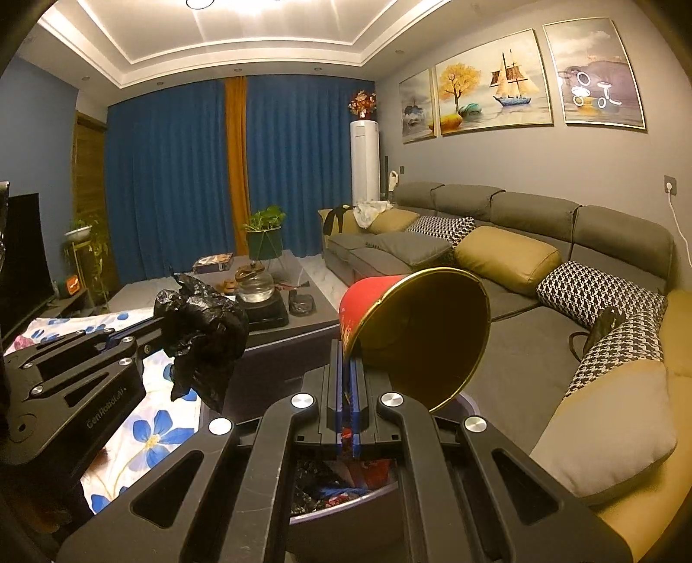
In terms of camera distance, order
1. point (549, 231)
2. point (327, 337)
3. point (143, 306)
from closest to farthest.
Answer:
point (327, 337)
point (549, 231)
point (143, 306)

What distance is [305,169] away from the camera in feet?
10.332

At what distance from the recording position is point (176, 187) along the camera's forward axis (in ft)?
8.665

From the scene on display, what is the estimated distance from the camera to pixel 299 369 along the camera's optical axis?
344 millimetres

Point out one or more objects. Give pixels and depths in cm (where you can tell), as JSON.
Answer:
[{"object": "red paper cup", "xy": [415, 337], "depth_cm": 16.2}, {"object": "bin", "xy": [342, 497]}]

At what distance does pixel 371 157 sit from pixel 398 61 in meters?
1.329

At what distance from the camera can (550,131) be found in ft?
3.763

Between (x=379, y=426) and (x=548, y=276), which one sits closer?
(x=379, y=426)

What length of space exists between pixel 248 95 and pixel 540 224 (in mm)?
3345

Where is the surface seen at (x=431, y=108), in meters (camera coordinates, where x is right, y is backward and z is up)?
(0.881, -2.179, 1.757)

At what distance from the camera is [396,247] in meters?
1.790

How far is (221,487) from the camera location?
0.161ft

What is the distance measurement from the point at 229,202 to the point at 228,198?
0.155ft

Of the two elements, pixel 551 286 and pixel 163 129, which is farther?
pixel 163 129

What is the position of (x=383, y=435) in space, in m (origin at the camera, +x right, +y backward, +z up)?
(0.012, -0.070, -0.045)

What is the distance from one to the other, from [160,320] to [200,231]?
332.4 centimetres

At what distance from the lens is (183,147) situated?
2515mm

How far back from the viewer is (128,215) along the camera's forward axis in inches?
97.73
